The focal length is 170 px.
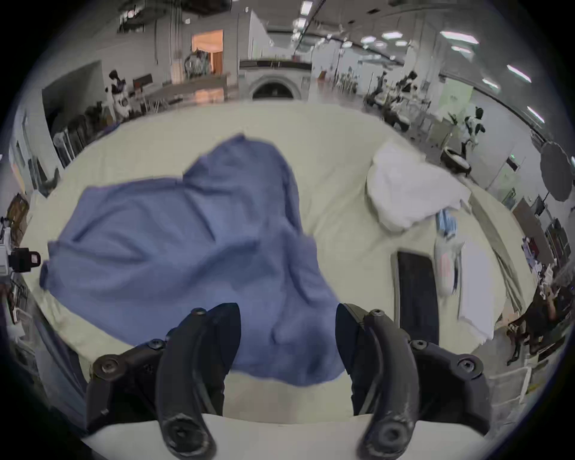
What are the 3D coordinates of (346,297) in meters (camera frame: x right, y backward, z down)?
(0.074, -0.194, 0.083)

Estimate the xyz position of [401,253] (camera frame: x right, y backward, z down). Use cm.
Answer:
(17.5, -22.2, 3.6)

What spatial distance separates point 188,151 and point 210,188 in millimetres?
215

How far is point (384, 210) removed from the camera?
9.95 inches

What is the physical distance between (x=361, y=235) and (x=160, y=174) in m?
0.437

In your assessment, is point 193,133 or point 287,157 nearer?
point 287,157

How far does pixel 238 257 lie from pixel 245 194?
107 mm

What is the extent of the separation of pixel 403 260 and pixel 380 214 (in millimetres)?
84

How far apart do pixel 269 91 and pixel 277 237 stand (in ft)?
4.833

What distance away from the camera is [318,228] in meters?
0.249

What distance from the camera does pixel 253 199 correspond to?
0.257 metres

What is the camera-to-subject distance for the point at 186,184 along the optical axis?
278 mm

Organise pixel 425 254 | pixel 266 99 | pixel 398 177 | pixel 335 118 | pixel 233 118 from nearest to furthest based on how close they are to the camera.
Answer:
pixel 425 254, pixel 398 177, pixel 233 118, pixel 335 118, pixel 266 99

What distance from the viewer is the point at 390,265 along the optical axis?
0.720 ft

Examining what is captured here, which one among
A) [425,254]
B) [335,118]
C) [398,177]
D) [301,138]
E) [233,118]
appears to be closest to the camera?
[425,254]

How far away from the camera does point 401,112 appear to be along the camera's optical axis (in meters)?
2.764

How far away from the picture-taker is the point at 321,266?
0.216 metres

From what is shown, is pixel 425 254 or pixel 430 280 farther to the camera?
pixel 425 254

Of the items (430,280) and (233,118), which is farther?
(233,118)

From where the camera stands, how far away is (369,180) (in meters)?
0.307

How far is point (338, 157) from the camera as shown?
0.378 meters

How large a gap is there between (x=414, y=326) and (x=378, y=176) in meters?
0.277

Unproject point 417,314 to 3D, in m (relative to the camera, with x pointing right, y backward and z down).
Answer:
(0.175, -0.167, 0.113)
